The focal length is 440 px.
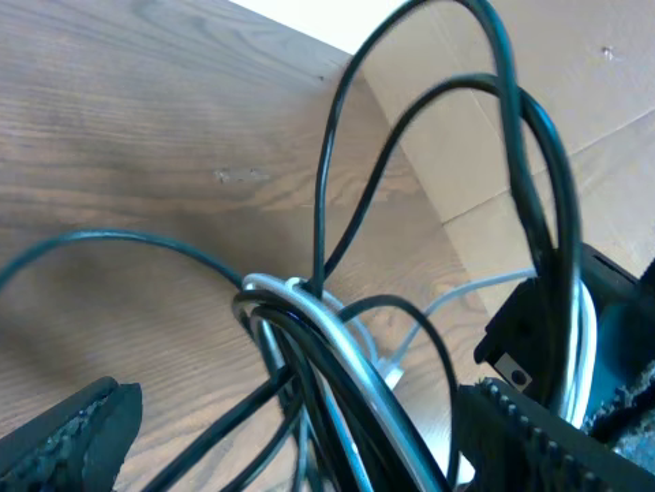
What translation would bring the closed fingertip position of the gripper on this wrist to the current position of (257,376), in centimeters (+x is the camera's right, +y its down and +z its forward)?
(-5.5, 8.0, 29.0)

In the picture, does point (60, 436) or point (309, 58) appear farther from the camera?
point (309, 58)

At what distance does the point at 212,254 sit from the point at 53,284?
0.470 ft

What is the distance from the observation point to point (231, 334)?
385 millimetres

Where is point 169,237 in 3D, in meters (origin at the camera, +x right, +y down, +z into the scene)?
(-0.138, -0.008, 0.379)

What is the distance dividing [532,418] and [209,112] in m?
0.488

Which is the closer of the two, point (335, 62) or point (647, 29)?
point (647, 29)

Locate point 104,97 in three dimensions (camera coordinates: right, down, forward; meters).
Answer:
(-0.204, -0.135, 0.391)

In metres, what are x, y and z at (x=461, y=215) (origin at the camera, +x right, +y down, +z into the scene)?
(0.261, -0.060, 0.882)

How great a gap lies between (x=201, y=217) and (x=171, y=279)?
79mm

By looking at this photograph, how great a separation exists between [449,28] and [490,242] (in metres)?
0.412

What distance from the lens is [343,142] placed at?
2.375 feet

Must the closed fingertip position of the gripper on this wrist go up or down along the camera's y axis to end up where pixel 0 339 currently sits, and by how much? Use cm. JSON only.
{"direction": "down", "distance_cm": 2.2}

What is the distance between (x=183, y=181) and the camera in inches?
16.59

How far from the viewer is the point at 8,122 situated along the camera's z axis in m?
0.312

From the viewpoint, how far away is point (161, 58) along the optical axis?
0.475 metres

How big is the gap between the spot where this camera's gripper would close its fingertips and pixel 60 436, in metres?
0.046

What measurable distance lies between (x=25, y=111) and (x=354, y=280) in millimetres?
390

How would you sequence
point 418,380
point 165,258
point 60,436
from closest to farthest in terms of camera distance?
1. point 60,436
2. point 165,258
3. point 418,380

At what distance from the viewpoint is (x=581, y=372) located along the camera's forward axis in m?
0.118

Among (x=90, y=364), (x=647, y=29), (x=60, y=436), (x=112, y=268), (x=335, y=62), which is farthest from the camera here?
(x=335, y=62)

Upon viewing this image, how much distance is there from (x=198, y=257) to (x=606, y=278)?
0.319m

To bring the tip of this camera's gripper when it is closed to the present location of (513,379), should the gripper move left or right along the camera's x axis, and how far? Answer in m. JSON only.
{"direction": "right", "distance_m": 0.078}

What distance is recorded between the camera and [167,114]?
0.443 m

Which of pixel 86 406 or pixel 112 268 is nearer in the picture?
pixel 86 406

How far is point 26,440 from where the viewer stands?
60 millimetres

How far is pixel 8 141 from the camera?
306mm
